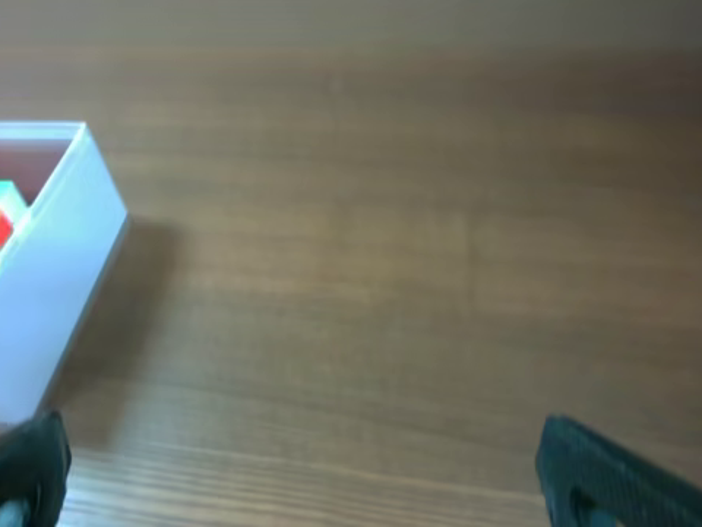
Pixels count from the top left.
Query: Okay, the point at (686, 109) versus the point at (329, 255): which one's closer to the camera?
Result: point at (329, 255)
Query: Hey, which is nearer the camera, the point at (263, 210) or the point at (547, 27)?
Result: point at (263, 210)
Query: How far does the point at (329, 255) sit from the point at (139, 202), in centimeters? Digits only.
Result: 18.2
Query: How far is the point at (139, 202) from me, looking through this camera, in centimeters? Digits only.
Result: 41.0
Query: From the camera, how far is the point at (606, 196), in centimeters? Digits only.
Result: 42.6
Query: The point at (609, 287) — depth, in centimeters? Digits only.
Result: 36.3
